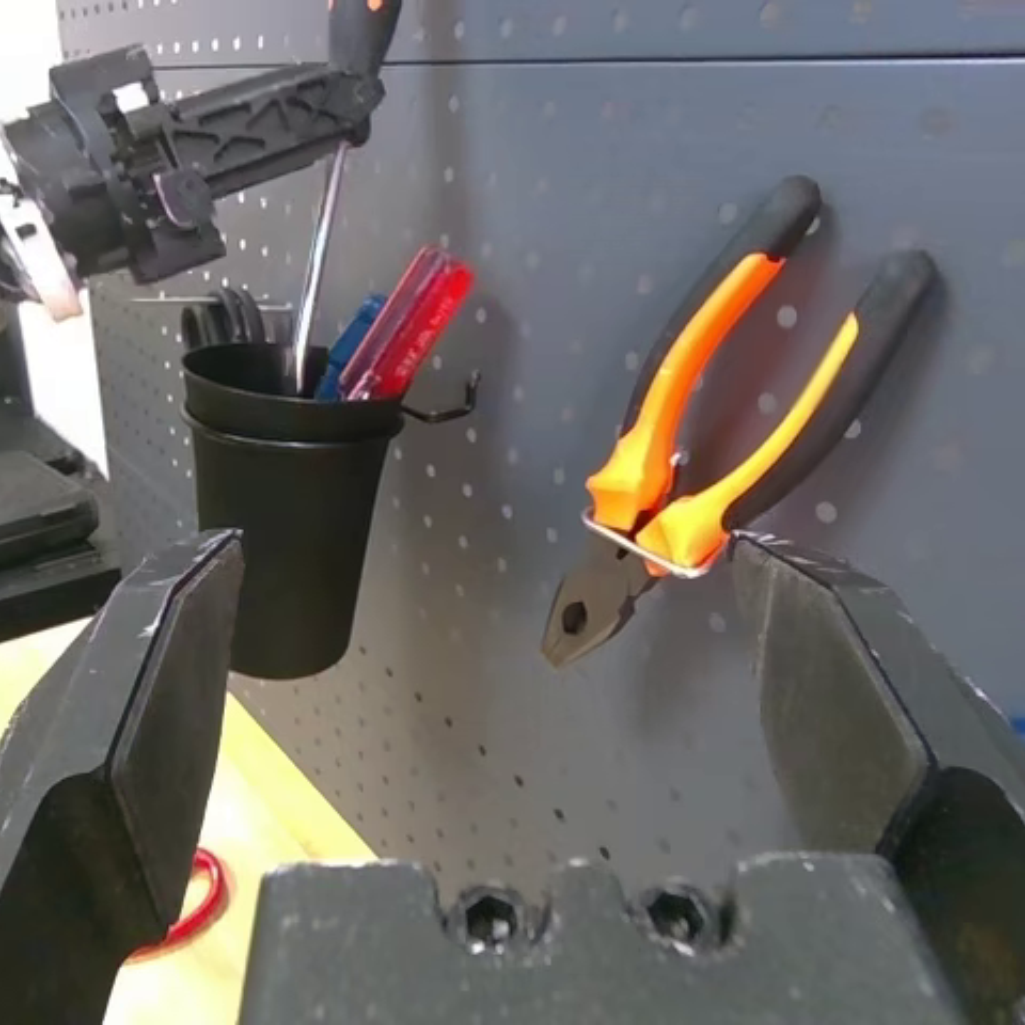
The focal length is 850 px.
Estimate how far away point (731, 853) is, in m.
0.288
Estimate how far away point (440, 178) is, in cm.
33.1
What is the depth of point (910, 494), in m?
0.218
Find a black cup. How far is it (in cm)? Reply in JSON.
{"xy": [280, 500], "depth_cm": 30.2}
